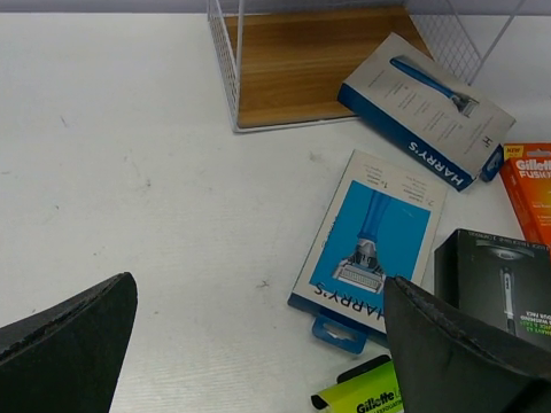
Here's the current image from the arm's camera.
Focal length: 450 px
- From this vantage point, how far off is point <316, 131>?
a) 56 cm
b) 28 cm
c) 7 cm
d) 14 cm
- a) 56 cm
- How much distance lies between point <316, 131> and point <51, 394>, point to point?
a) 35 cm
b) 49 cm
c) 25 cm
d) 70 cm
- b) 49 cm
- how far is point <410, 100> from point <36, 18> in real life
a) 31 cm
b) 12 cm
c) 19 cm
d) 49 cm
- d) 49 cm
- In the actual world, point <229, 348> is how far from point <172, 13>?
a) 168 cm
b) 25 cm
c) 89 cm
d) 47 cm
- d) 47 cm
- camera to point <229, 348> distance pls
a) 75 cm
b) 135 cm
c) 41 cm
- c) 41 cm
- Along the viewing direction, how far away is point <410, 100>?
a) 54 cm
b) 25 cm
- a) 54 cm
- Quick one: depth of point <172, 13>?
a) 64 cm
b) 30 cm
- a) 64 cm
